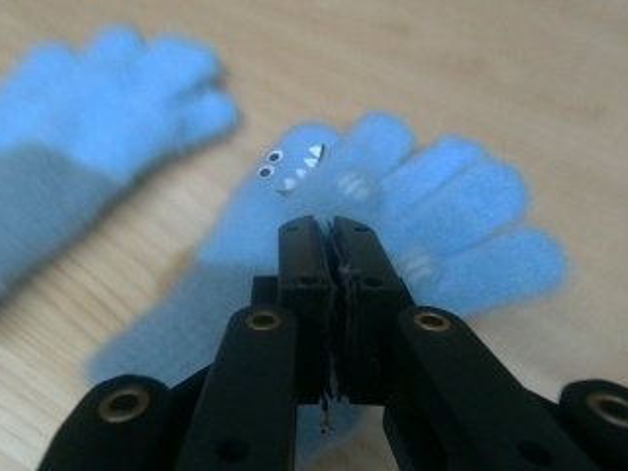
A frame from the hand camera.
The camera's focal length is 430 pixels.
I'd like the distance from the camera to the spot at (8, 387). Report lengths in cm. 11.2
Please give distance of the spot at (44, 65) from the spot at (305, 89). Report lengths in cm. 10.2
What's nearer the camera in this picture, the spot at (116, 116) or the spot at (305, 89)? spot at (116, 116)
Determine whether the spot at (313, 334) is positioned farther from the camera than the spot at (303, 120). No.
